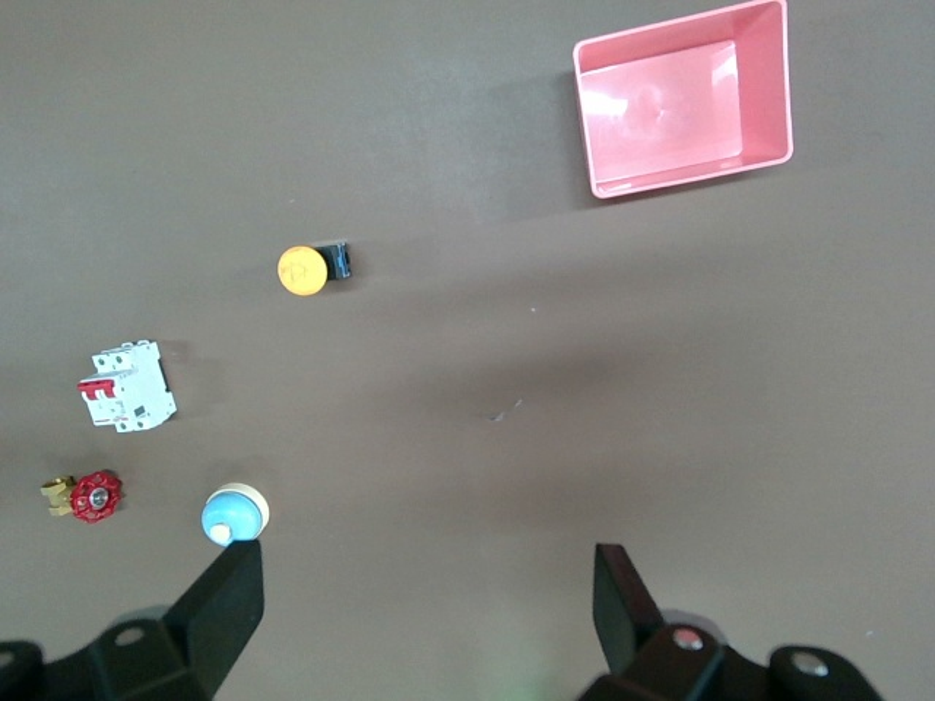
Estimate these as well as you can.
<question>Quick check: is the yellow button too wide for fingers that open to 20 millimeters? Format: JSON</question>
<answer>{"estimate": true}</answer>
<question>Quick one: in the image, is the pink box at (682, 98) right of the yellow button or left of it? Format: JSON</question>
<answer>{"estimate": "right"}</answer>
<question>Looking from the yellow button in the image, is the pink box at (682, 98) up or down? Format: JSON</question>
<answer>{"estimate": "up"}</answer>
